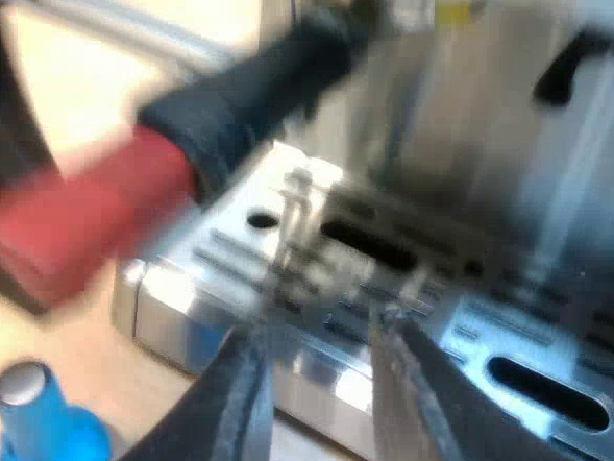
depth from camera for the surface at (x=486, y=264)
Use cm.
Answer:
32.3cm
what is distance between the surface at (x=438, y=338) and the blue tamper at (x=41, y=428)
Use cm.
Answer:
17.2cm
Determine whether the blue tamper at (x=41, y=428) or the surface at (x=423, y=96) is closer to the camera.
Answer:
The blue tamper at (x=41, y=428)
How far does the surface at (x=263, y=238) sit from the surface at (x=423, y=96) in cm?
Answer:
10.6cm
